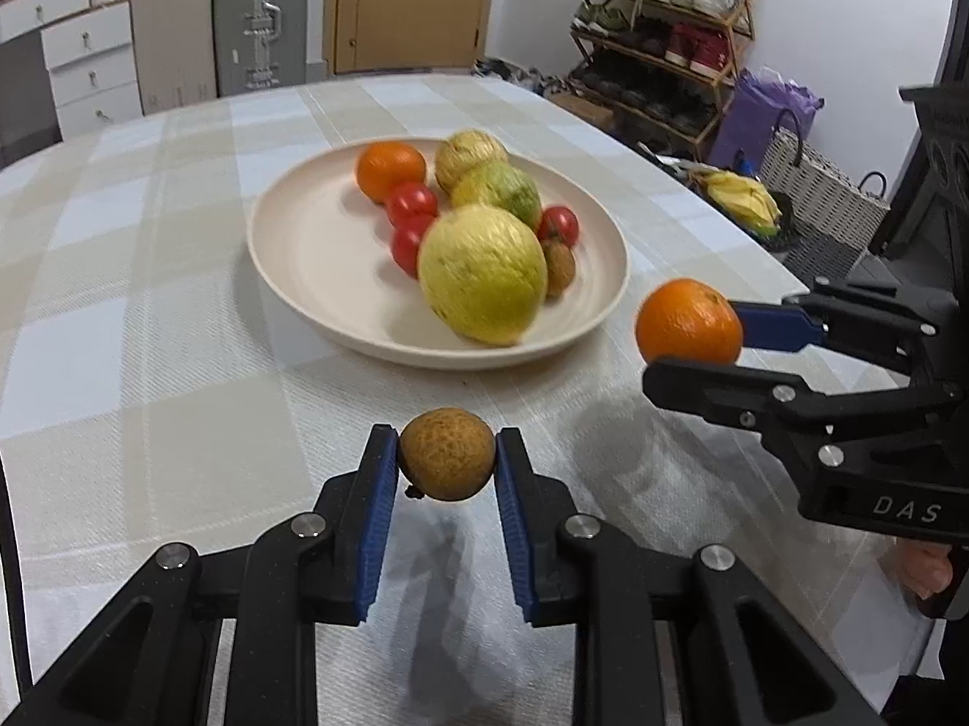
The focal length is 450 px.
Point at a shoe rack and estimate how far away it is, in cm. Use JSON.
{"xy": [736, 26], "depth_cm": 122.3}
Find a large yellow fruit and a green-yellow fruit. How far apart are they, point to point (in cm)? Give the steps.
Large yellow fruit: at (466, 148), depth ≈ 30.2 cm
Green-yellow fruit: at (483, 264), depth ≈ 19.5 cm
Gap across the image ≈ 9.7 cm
Depth gap = 30.2 − 19.5 = 10.7 cm
Total distance = √(gap across the image² + depth gap²) = √(9.7² + 10.7²) = 14.4 cm
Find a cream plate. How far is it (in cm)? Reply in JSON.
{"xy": [319, 241], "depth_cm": 28.1}
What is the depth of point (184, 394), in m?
0.191
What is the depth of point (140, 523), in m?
0.140
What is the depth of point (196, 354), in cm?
20.9
